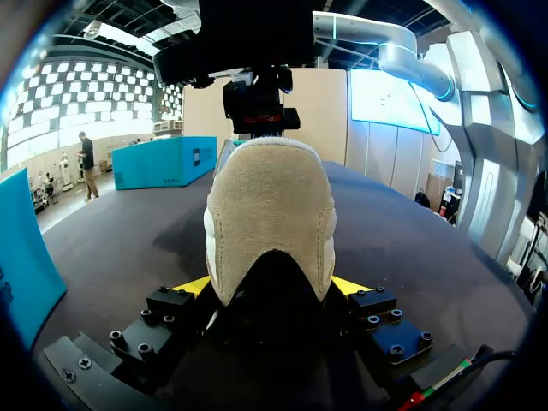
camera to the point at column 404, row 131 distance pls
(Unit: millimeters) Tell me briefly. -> It's 1869 mm away.
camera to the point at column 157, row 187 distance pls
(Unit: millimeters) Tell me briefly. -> It's 457 mm away.
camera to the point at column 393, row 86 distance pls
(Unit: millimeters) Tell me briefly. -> It's 1261 mm away.
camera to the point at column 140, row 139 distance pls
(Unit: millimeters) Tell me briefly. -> It's 4370 mm away.
